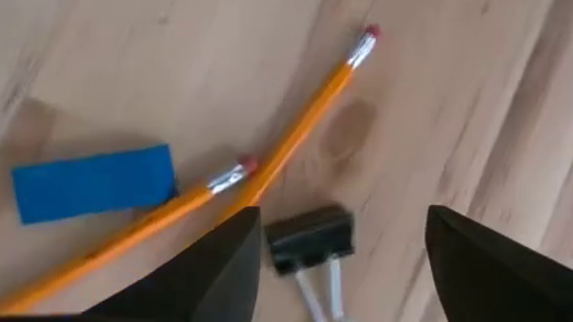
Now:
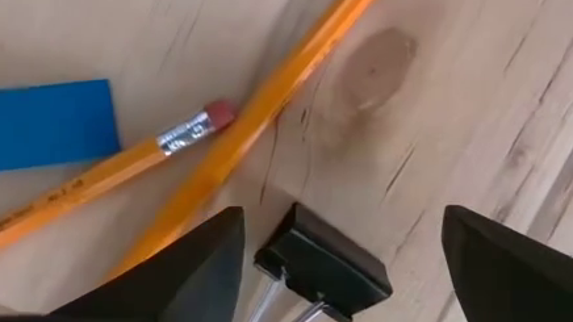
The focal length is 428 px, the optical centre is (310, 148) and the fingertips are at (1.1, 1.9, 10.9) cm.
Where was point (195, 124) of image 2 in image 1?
[232, 172]
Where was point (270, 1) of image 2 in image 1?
[277, 88]
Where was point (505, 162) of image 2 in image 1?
[439, 185]
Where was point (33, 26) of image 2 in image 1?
[117, 109]
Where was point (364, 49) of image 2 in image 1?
[341, 116]
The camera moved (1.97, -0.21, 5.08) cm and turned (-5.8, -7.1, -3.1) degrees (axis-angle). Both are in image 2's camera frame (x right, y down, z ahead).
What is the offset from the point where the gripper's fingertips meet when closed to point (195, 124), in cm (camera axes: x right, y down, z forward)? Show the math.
In image 1: (232, 172)
Lens distortion: small
With the camera's turn undone = (232, 172) rotated by (5.8, 7.1, 3.1) degrees = (286, 126)
Parallax in x = 286 - 195 = 91 px
Pixels from centre = 286 - 310 = -24 px
Depth = (focal length * move right - pixels from centre * move ahead) / parallax = (428 * 1.97 - (-24) * 5.08) / 91 = (843.16 - (-121.92)) / 91 = 965.08 / 91 = 10.6 cm
Right of the camera = (x - centre x) * depth / focal length = (195 - 310) * 10.6 / 428 = -2.8 cm
Down from the camera = (y - centre y) * depth / focal length = (124 - 148) * 10.6 / 428 = -0.6 cm
From the fingertips = (right, down, depth) - fingertips = (-2.8, -0.6, 10.6) - (1.1, 1.9, 10.9) = (-3.9, -2.5, -0.3) cm
If I closed now, would that point be between the fingertips? no
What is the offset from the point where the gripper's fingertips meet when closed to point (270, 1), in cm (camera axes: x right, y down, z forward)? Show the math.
In image 1: (277, 88)
Lens distortion: small
With the camera's turn undone = (277, 88) rotated by (5.8, 7.1, 3.1) degrees = (335, 43)
Parallax in x = 335 - 270 = 65 px
Pixels from centre = 335 - 310 = 25 px
Depth = (focal length * move right - pixels from centre * move ahead) / parallax = (428 * 1.97 - 25 * 5.08) / 65 = (843.16 - 127) / 65 = 716.16 / 65 = 11.0 cm
Right of the camera = (x - centre x) * depth / focal length = (270 - 310) * 11.0 / 428 = -1.0 cm
Down from the camera = (y - centre y) * depth / focal length = (1 - 148) * 11.0 / 428 = -3.8 cm
From the fingertips = (right, down, depth) - fingertips = (-1.0, -3.8, 11.0) - (1.1, 1.9, 10.9) = (-2.1, -5.7, 0.1) cm
If I closed now, would that point be between the fingertips? no
